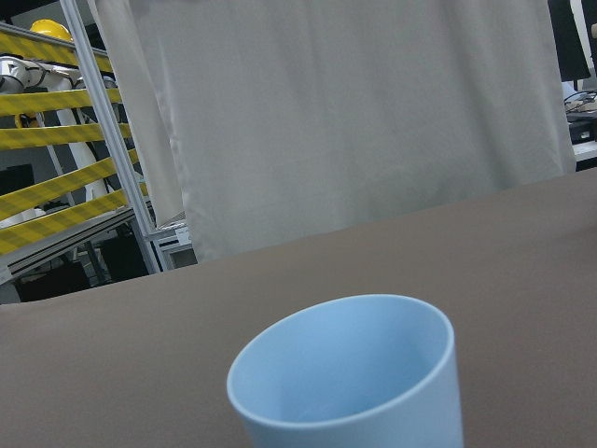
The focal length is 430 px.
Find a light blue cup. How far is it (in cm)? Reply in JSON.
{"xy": [328, 387], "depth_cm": 21.9}
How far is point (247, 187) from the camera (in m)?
1.206
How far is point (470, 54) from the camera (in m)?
1.076
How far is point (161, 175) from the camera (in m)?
1.432
